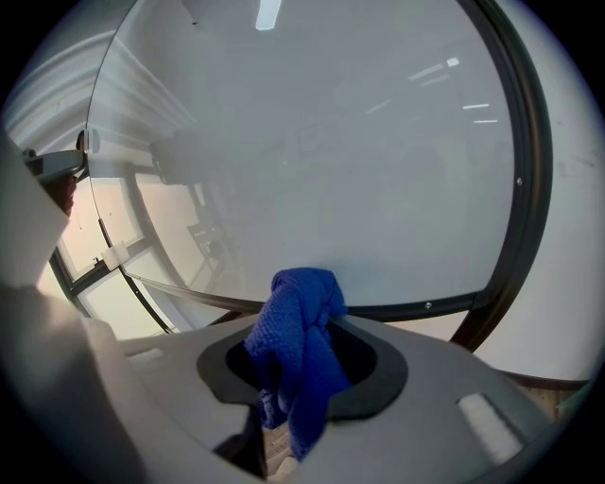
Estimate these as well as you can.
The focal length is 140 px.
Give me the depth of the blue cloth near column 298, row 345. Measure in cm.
5.9 cm.
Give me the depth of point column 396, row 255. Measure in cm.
8.4 cm.
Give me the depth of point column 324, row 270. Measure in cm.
9.8 cm.
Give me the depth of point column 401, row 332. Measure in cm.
6.5 cm.
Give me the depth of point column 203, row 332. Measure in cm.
6.0 cm.
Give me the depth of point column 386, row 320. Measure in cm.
9.5 cm.
